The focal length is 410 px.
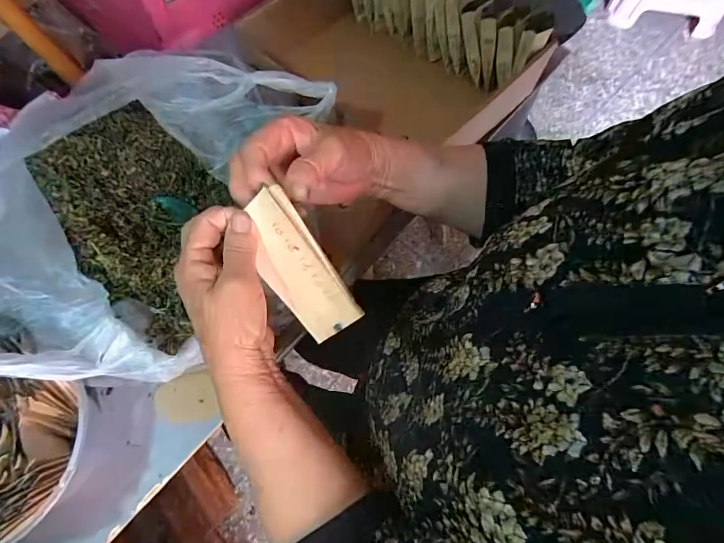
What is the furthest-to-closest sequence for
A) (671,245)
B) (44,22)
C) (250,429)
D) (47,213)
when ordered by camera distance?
(44,22), (47,213), (250,429), (671,245)

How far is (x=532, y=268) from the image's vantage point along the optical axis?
234mm

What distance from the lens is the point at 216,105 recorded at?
0.420 m

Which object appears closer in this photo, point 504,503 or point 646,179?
point 504,503

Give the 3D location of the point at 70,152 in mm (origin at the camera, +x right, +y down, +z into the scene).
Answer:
(-287, -117, 382)

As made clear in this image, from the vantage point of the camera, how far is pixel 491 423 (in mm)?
197

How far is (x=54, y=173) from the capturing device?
36.7 centimetres

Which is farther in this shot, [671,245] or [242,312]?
[242,312]

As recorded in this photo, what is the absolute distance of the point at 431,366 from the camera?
0.274 m

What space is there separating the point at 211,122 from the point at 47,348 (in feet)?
0.869

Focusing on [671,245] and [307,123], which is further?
[307,123]

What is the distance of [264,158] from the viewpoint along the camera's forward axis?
28.8cm

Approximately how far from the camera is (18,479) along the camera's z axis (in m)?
0.273

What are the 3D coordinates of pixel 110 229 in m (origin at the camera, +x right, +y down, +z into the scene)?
(-0.245, -0.041, 0.379)

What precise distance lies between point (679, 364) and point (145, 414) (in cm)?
42.6

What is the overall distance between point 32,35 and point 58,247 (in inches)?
20.69

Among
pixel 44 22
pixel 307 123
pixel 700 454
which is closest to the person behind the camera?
pixel 700 454

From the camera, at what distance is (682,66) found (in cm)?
147.4

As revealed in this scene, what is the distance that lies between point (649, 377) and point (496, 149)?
0.248 metres

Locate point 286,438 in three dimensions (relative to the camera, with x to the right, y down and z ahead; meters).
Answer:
(-0.049, 0.106, 0.256)

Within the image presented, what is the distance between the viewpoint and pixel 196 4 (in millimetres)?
630

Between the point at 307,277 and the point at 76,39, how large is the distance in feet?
2.663

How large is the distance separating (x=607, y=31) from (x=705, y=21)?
33.8 cm
